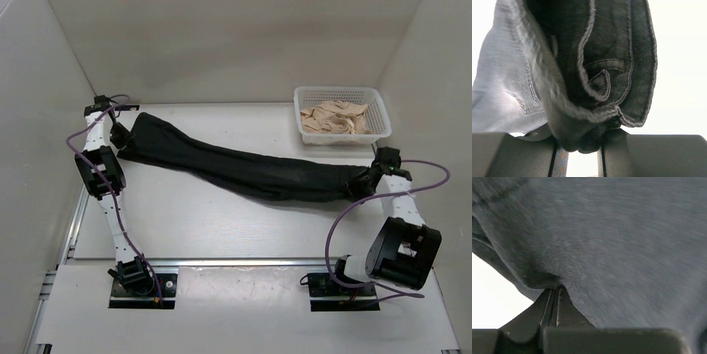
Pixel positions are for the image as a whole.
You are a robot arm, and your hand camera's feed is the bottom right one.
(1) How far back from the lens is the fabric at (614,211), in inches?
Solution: 5.8 in
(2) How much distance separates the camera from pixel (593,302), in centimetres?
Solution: 17.8 cm
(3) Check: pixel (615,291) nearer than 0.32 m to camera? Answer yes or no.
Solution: Yes
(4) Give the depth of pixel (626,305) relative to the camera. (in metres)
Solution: 0.196 m
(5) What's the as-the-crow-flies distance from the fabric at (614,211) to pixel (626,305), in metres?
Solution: 0.085 m
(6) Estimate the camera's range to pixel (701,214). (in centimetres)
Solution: 17.4 cm
